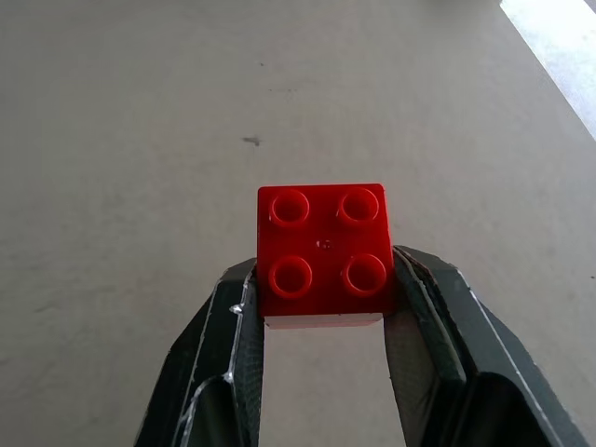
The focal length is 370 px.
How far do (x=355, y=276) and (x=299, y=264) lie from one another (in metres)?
0.013

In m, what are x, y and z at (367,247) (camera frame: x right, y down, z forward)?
(0.017, 0.006, 0.084)

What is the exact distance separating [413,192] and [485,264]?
0.140 feet

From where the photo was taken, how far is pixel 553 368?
0.132 m

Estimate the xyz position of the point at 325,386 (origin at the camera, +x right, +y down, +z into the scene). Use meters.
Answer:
(0.009, 0.044, 0.099)

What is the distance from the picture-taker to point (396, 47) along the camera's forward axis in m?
0.210

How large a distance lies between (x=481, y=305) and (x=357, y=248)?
0.029 metres

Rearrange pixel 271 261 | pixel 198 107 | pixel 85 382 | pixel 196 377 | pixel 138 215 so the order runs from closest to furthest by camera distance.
pixel 196 377
pixel 271 261
pixel 85 382
pixel 138 215
pixel 198 107

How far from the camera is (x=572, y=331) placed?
0.138m

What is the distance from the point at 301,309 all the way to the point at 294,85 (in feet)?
0.481

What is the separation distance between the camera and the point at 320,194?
89 millimetres

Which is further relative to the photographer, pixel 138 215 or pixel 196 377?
pixel 138 215

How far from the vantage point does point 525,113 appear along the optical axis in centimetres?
18.9

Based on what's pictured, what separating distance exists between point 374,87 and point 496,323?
6.34 inches

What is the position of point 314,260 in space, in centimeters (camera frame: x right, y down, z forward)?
(0.5, 0.9, 8.4)

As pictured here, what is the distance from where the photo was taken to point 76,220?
0.158m

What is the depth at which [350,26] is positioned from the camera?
21.7 cm

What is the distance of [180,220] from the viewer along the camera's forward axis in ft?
0.519

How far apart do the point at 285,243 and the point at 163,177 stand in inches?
4.07

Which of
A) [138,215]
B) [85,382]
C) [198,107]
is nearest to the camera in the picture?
[85,382]

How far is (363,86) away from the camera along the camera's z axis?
19.5cm

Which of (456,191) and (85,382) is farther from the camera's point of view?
(456,191)

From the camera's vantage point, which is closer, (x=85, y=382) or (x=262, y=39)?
(x=85, y=382)
